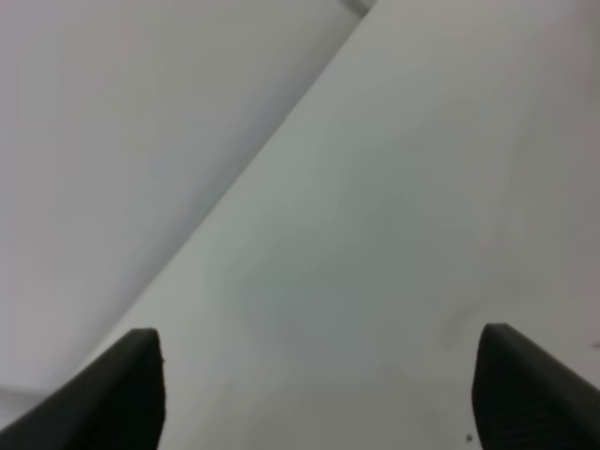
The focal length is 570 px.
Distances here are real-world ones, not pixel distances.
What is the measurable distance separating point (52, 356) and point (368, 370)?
455 mm

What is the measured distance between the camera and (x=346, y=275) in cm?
31.0

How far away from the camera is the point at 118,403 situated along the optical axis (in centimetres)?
9.8

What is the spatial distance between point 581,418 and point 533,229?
0.539ft

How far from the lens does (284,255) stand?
363 millimetres

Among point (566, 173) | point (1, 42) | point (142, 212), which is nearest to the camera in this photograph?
point (566, 173)

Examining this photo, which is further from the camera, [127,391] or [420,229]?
[420,229]

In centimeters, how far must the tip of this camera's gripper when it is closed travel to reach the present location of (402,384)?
14.9

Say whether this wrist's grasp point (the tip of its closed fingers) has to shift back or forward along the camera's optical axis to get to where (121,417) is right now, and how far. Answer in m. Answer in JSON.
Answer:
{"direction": "back", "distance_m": 0.024}

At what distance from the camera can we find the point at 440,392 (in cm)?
24.7

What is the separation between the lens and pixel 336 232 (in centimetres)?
33.0

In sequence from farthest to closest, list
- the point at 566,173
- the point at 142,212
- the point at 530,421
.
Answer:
the point at 142,212, the point at 566,173, the point at 530,421

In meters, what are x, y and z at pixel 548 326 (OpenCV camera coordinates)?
(0.094, 0.038, 0.221)

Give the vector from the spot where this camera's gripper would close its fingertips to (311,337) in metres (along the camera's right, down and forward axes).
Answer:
(0.000, 0.030, 0.189)

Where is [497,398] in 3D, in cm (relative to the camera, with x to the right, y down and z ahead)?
(3.7, 3.3, 11.1)

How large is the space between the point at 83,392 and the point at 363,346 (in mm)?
203

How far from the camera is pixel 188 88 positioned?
1.304 ft

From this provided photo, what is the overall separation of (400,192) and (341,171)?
0.055 metres

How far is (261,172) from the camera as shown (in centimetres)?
42.2

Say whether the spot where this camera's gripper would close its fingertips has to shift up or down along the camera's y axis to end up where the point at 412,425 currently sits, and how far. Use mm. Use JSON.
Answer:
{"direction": "down", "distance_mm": 56}

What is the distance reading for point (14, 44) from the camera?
35.1cm

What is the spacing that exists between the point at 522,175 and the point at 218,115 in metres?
0.245

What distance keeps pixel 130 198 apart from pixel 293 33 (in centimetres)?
19.3

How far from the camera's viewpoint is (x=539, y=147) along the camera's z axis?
0.830ft

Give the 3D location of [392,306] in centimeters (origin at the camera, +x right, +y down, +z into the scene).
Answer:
(4.3, 3.8, 27.8)

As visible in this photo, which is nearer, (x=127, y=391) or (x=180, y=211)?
(x=127, y=391)

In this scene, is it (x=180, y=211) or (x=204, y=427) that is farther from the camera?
(x=180, y=211)
